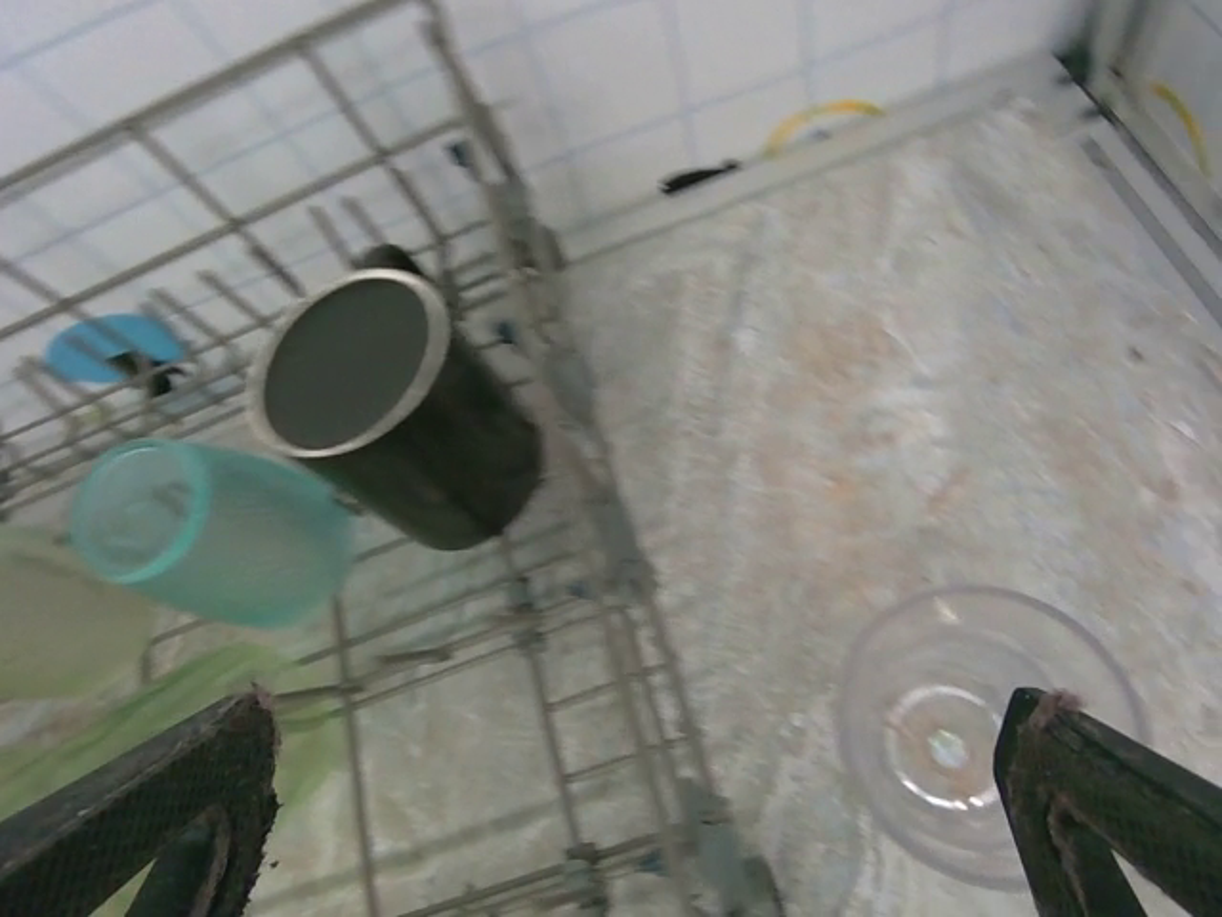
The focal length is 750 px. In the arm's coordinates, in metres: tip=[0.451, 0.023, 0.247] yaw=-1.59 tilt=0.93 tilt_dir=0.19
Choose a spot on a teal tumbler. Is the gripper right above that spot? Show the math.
Teal tumbler: pixel (231, 535)
Where the gripper would land: (787, 791)
Offset right in the image ≈ -0.191 m
Offset up in the image ≈ 0.086 m
Image right, in the arm's axes = (cos(yaw), sin(yaw)) = (cos(-1.59), sin(-1.59)) = (-0.019, -1.000)
Image up, in the arm's axes = (-sin(yaw), cos(yaw)) = (1.000, -0.019)
Move = offset right * image right + offset up * image up = -0.191 * (-0.019, -1.000) + 0.086 * (1.000, -0.019) = (0.090, 0.189) m
Goal = tip + move = (0.451, 0.023) + (0.090, 0.189) = (0.541, 0.212) m
Distance to move = sqrt(0.090^2 + 0.189^2) = 0.209 m
Lined up (within 0.02 m)? 0.209 >= 0.02, so no
